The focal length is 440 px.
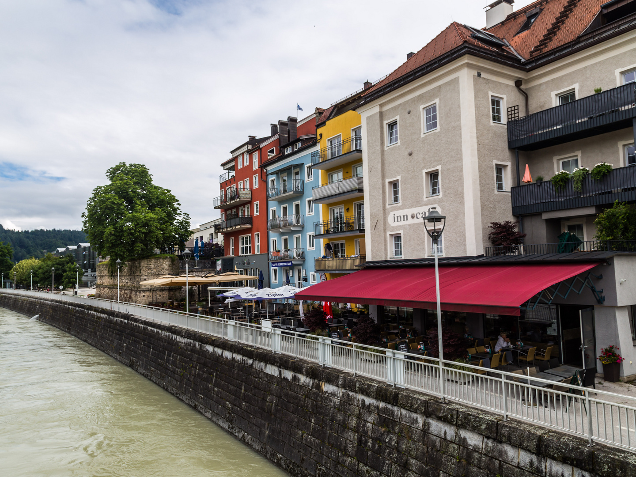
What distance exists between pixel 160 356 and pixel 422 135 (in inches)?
630

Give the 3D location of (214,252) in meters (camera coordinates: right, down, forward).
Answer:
(-11.51, 1.60, 48.24)

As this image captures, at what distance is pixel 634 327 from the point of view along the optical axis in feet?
40.9

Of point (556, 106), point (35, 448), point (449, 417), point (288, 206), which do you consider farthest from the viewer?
point (288, 206)

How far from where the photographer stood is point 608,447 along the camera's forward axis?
607cm

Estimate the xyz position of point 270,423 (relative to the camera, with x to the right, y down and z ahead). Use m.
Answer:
(-1.34, 5.26, 12.35)

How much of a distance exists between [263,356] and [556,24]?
57.7 ft

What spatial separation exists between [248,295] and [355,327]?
733 cm

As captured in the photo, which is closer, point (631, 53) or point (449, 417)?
point (449, 417)

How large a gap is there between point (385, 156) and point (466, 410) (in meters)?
14.5

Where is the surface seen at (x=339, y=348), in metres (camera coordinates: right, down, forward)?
(0.56, 2.86, 11.33)

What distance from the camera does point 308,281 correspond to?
32.1 metres

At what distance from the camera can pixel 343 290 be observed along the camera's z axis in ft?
55.6

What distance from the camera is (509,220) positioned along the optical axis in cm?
1721

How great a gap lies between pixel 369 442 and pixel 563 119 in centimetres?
1315

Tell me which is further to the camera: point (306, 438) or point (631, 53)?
point (631, 53)

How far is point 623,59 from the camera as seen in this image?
14777mm

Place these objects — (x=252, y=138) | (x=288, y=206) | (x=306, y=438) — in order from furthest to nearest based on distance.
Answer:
(x=252, y=138) > (x=288, y=206) > (x=306, y=438)

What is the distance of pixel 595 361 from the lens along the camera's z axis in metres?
12.3

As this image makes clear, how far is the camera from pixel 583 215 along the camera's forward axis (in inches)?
606

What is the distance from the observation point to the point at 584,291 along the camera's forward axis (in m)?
12.5

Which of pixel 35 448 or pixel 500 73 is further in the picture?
pixel 500 73

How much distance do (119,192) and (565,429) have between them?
4536 centimetres
